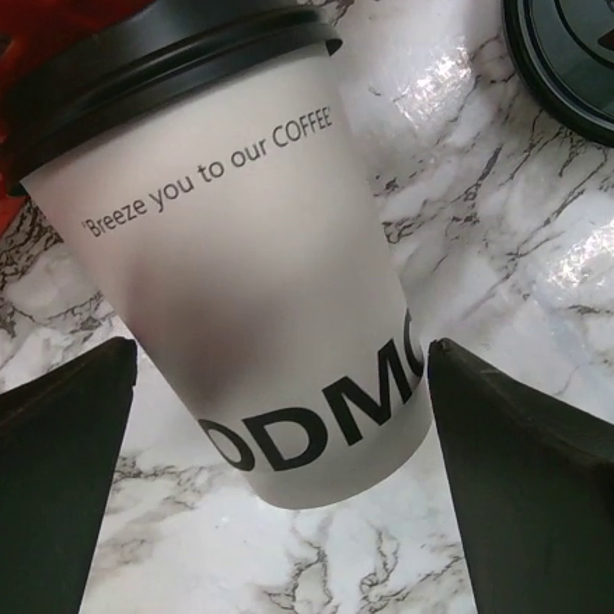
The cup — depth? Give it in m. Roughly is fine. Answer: About 0.10m
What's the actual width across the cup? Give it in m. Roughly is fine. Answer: About 0.07m
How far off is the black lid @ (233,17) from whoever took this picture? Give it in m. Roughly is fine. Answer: About 0.10m
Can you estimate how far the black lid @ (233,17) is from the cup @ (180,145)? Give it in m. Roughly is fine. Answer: About 0.03m
